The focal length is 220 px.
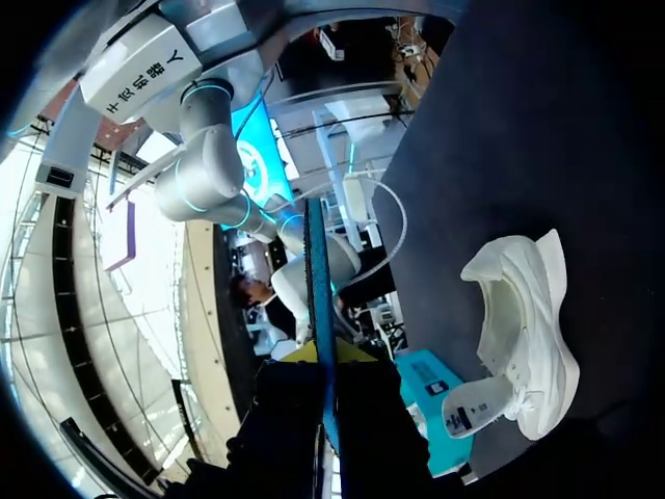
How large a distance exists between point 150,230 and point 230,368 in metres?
4.053

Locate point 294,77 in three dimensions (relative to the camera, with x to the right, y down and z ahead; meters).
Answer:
(-0.284, -1.391, 1.297)

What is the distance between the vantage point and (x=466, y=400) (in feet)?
0.544

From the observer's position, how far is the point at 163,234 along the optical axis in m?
4.346

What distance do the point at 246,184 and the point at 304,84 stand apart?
921mm

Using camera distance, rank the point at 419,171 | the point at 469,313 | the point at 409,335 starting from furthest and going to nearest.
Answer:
1. the point at 409,335
2. the point at 419,171
3. the point at 469,313

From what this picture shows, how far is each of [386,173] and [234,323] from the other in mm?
6100

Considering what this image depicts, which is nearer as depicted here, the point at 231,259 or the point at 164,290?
the point at 164,290

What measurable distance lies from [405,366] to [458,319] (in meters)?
0.299

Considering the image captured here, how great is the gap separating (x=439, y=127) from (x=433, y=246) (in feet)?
0.942

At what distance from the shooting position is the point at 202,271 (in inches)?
198.01

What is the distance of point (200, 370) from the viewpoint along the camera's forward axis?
4455 mm

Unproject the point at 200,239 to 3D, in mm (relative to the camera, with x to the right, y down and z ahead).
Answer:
(-3519, -403, 5177)

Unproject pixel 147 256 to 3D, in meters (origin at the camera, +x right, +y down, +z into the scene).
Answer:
(-4.284, 0.039, 3.809)

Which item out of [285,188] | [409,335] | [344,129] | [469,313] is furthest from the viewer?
[344,129]

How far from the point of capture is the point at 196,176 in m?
0.303

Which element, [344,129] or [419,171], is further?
[344,129]

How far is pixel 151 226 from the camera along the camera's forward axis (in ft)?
12.902

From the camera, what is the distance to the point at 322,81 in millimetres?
1330

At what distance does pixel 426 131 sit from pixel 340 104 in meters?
1.700

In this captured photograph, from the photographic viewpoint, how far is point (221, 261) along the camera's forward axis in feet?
18.375

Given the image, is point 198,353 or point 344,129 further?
point 198,353

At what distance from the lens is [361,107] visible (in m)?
1.584
